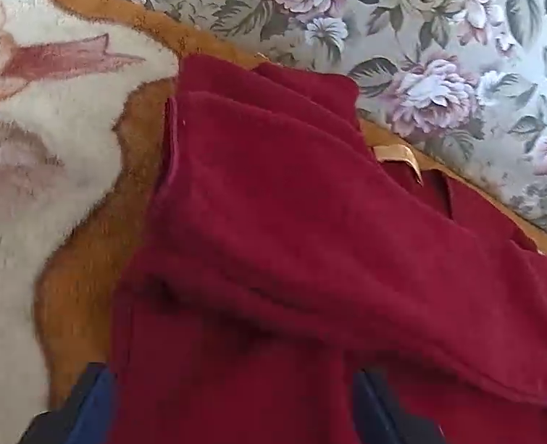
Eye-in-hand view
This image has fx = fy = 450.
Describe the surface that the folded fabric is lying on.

a fuzzy brown and cream blanket

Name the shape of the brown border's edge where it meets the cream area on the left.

wavy

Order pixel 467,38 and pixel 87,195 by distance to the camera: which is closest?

Pixel 87,195

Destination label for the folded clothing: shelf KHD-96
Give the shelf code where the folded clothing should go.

KHD-96

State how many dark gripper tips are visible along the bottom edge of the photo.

There are two gripper tips visible.

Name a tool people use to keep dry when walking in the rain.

an umbrella

